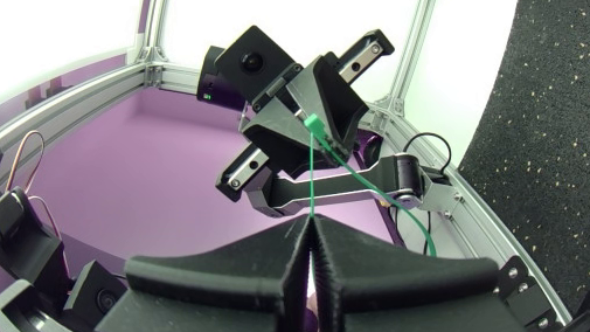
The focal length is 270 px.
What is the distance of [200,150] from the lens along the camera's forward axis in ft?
7.92

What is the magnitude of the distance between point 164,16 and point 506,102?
2.832 feet

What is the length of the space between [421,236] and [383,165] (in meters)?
0.24

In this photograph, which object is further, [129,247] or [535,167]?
[129,247]

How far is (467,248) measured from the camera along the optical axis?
0.35 meters

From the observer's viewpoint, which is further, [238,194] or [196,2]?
[196,2]

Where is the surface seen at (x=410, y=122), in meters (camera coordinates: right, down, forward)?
(0.315, -0.118, 0.672)

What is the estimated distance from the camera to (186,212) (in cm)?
169.3

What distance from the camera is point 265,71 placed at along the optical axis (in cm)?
18.9

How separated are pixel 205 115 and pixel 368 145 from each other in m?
2.47

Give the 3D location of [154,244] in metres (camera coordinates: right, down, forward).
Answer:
(-0.836, 0.475, 1.376)

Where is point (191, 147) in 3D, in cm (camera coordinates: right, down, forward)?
(-99.5, -16.2, 240.2)

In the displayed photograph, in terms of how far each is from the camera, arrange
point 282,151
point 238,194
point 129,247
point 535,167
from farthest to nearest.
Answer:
1. point 129,247
2. point 535,167
3. point 238,194
4. point 282,151

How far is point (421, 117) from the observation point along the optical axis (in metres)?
0.62

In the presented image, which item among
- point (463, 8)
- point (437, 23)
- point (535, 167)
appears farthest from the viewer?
point (437, 23)

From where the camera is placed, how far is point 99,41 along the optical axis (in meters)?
0.44

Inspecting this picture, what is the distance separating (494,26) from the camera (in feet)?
1.15

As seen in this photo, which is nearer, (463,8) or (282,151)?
(282,151)

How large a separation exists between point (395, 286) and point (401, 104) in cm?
76.6

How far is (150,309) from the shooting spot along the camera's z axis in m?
0.04

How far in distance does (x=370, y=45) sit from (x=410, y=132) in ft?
1.61

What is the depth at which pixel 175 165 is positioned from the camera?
2100 millimetres

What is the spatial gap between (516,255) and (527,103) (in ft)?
0.74
